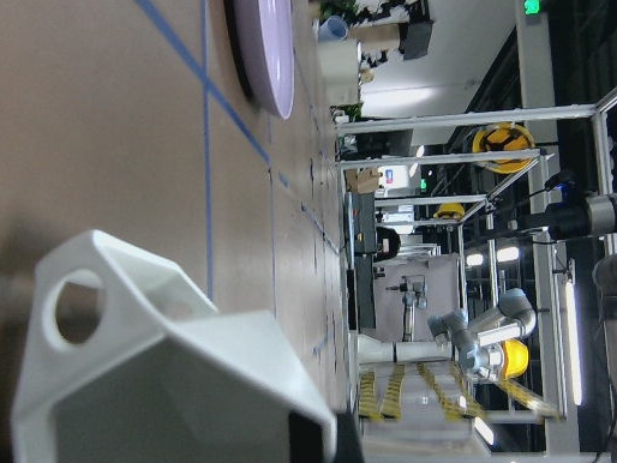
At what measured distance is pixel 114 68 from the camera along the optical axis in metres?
0.22

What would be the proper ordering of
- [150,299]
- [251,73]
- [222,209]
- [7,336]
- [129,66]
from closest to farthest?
[7,336] → [150,299] → [129,66] → [222,209] → [251,73]

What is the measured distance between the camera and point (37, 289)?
15.2cm

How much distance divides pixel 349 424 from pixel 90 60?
0.16 meters

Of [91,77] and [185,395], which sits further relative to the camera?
[91,77]

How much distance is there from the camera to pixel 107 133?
0.699 ft

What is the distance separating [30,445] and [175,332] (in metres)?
0.05

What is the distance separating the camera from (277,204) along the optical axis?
63.9 cm

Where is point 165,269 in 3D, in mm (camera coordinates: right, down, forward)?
(-54, 14, 206)

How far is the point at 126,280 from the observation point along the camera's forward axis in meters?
0.15

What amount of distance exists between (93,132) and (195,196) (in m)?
0.12

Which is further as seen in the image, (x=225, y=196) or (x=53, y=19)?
(x=225, y=196)

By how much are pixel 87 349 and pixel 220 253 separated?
23.1cm

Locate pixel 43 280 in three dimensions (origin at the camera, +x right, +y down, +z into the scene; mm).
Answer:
(-74, 14, 152)

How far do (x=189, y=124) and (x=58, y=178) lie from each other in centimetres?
14.9

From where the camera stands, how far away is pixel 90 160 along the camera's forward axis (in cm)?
19.8

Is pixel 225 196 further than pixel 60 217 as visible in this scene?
Yes

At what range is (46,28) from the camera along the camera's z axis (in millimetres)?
174

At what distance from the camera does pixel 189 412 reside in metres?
0.17

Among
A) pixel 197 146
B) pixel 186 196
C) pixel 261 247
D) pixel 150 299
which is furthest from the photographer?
pixel 261 247

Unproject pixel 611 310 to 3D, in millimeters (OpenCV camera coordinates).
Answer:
(598, 156, 1117)

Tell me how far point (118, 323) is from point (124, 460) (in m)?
0.05

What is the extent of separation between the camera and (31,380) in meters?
0.14
